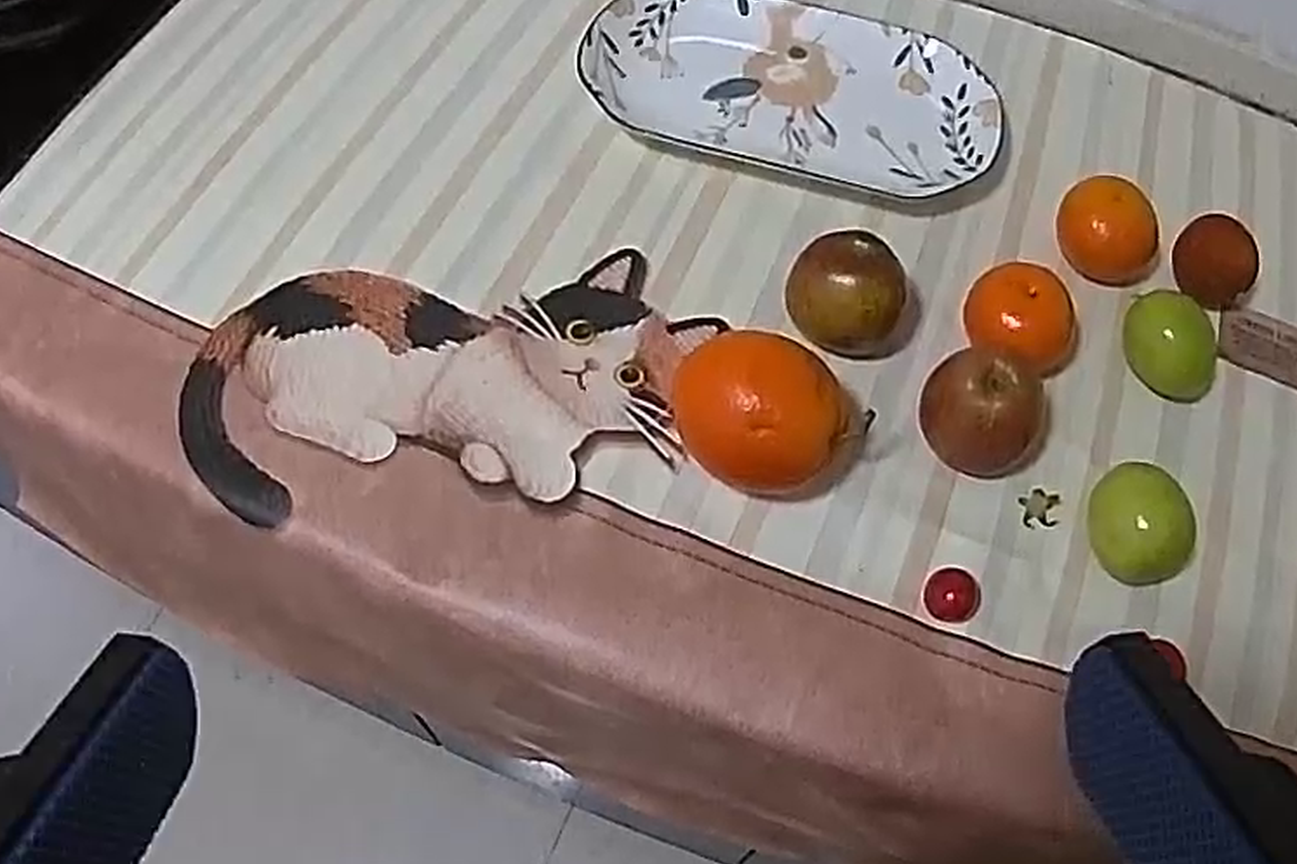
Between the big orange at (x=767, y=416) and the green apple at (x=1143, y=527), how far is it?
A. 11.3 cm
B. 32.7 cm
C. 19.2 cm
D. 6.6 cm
C. 19.2 cm
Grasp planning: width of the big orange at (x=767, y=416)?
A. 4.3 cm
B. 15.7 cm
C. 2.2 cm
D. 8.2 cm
D. 8.2 cm
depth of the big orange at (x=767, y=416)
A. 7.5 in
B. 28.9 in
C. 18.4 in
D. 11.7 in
C. 18.4 in
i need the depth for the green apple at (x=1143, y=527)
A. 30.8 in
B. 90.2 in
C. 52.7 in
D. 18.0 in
D. 18.0 in
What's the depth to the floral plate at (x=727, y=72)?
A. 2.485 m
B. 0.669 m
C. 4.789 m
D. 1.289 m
B. 0.669 m
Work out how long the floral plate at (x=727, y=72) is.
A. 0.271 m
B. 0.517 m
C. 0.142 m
A. 0.271 m
